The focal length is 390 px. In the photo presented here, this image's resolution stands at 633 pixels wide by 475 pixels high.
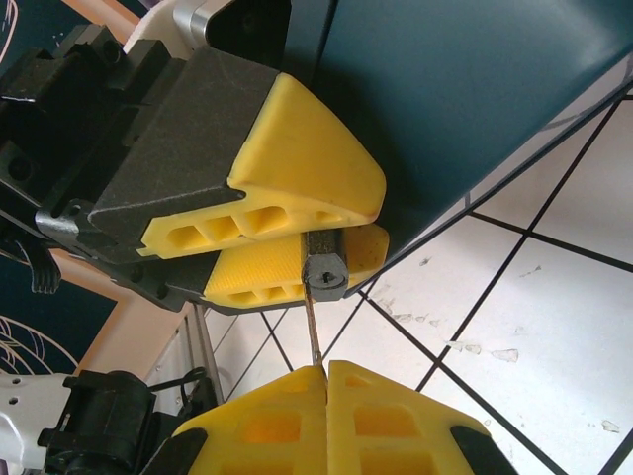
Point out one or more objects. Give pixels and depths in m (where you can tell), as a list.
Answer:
- tiny dark padlock [325,270]: 0.107 m
- thin metal key [314,337]

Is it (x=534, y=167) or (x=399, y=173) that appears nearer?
(x=399, y=173)

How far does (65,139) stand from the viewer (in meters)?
0.104

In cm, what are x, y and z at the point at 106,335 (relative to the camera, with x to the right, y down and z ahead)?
(-35.3, 15.8, 65.2)

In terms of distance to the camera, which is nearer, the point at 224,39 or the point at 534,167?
the point at 224,39

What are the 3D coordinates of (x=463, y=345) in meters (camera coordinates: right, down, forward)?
(0.092, 0.065, 0.242)

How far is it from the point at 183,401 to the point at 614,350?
445 mm

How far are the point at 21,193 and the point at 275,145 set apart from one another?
0.223 feet

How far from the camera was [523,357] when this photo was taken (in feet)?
0.689

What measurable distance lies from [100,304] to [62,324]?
6.3cm

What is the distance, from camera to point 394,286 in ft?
1.034

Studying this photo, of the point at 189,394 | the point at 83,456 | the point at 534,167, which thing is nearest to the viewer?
the point at 534,167

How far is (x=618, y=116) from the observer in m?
0.232

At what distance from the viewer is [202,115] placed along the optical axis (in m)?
0.094

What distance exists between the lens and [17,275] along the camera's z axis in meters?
0.576

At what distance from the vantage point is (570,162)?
9.59 inches

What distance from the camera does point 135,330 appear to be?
0.668m

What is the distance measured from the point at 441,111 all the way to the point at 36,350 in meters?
0.742
